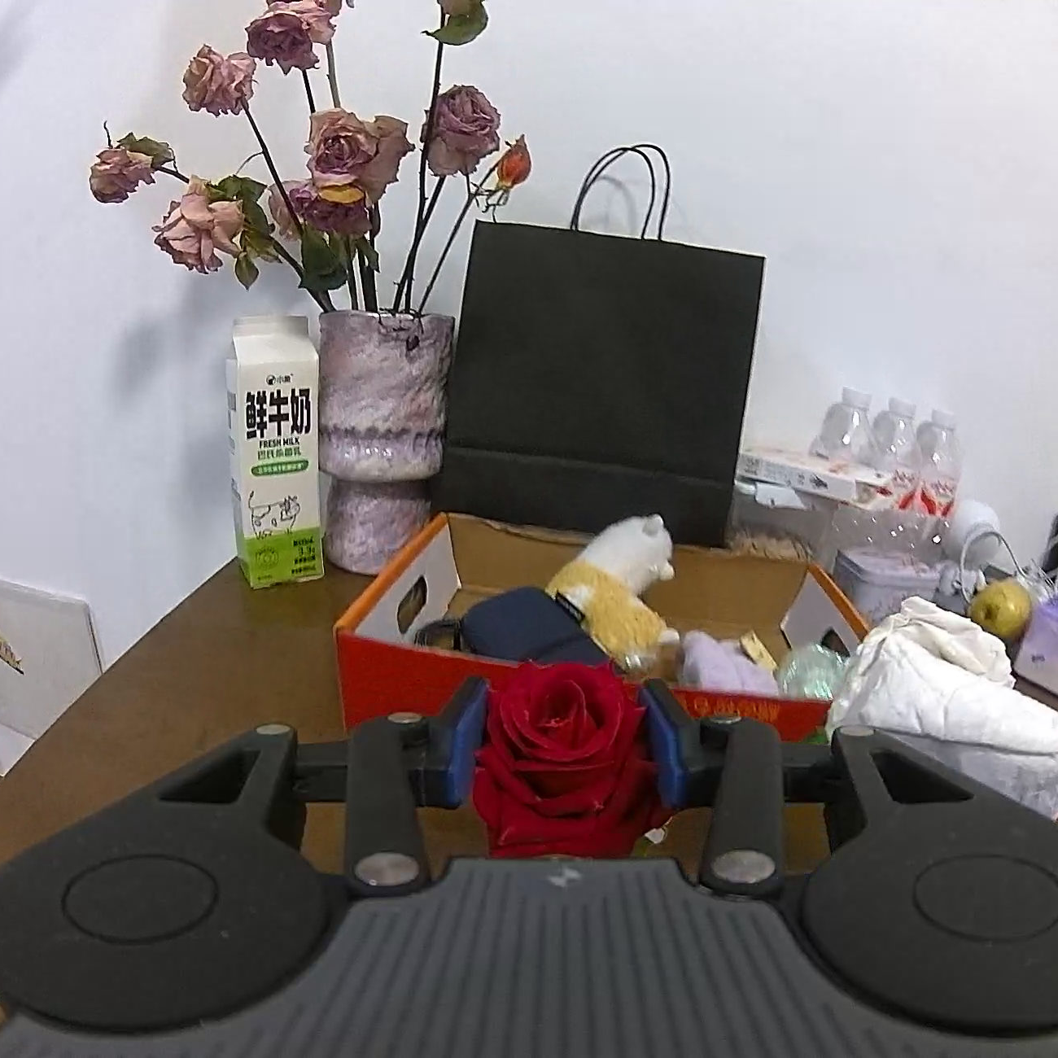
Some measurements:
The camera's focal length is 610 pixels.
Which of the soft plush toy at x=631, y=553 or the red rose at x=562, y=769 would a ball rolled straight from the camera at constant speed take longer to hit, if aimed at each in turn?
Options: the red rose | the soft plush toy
the soft plush toy

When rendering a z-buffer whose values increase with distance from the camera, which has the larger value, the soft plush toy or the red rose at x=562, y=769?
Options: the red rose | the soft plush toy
the soft plush toy

